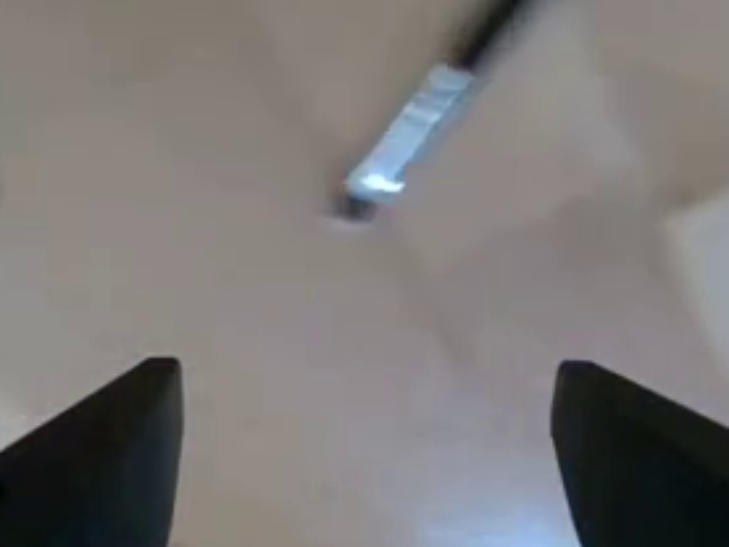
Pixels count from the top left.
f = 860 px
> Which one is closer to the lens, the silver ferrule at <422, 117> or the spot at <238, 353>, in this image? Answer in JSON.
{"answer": "silver ferrule at <422, 117>"}
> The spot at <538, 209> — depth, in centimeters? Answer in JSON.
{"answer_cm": 17.7}
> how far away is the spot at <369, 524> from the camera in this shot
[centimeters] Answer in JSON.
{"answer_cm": 22.8}
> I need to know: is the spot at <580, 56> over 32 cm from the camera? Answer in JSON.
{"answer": false}
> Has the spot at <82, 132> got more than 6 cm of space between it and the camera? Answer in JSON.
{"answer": true}
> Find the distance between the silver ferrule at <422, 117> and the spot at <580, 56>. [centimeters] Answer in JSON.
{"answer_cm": 3.1}
